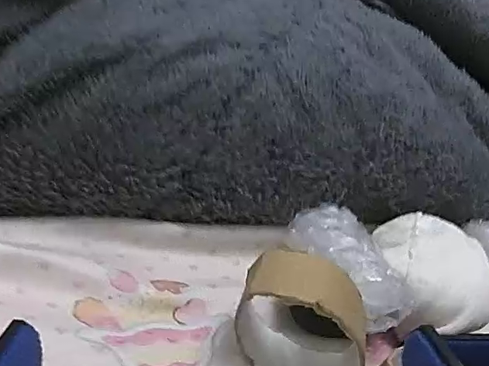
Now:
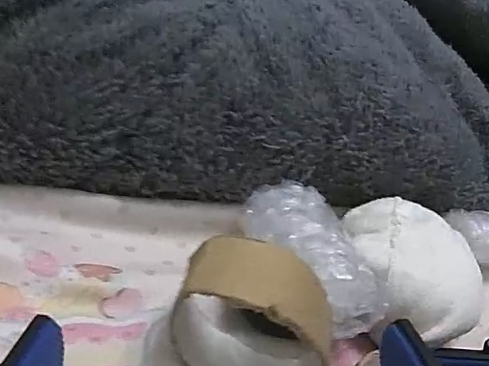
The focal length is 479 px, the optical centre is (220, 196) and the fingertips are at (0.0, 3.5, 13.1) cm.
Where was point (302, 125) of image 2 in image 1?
[334, 155]
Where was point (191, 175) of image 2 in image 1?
[243, 202]
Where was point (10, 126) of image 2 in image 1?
[90, 168]
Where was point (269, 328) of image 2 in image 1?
[315, 325]
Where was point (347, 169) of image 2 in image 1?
[375, 190]
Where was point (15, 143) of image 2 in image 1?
[94, 182]
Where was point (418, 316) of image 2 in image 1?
[435, 313]
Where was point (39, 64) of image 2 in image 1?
[112, 115]
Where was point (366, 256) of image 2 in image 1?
[390, 264]
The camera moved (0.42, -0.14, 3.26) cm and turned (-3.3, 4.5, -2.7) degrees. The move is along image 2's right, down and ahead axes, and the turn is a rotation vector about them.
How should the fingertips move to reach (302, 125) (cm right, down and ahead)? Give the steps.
Match in image 1: (334, 155)
Lens distortion: small
Corrected for the turn = (334, 155) rotated by (3.3, -4.5, 2.7) degrees = (298, 132)
Disparity in y = 132 - 125 = 7 px, too small to triangulate
Estimated depth: about 18.2 cm
Right of the camera = (x - centre x) * depth / focal length = (302 - 220) * 18.2 / 479 = 3.1 cm
Down from the camera = (y - centre y) * depth / focal length = (125 - 196) * 18.2 / 479 = -2.7 cm
From the fingertips = (right, down, depth) - fingertips = (3.1, -2.7, 18.2) - (0.0, 3.5, 13.1) = (3.1, -6.2, 5.1) cm
Between the fingers? no
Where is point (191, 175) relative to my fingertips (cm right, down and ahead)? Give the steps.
Match in image 1: (243, 202)
Lens distortion: small
Corrected for the turn = (243, 202) rotated by (3.3, -4.5, 2.7) degrees = (206, 175)
Disparity in x = 206 - 191 = 15 px
Pixels from centre = 206 - 220 = -14 px
Depth = (focal length * move right - pixels from centre * move ahead) / disparity = (479 * 0.42 - (-14) * 3.26) / 15 = (201.18 - (-45.64)) / 15 = 246.82 / 15 = 16.5 cm
Right of the camera = (x - centre x) * depth / focal length = (191 - 220) * 16.5 / 479 = -1.0 cm
Down from the camera = (y - centre y) * depth / focal length = (175 - 196) * 16.5 / 479 = -0.7 cm
From the fingertips = (right, down, depth) - fingertips = (-1.0, -0.7, 16.5) - (0.0, 3.5, 13.1) = (-1.0, -4.2, 3.4) cm
Between the fingers? no
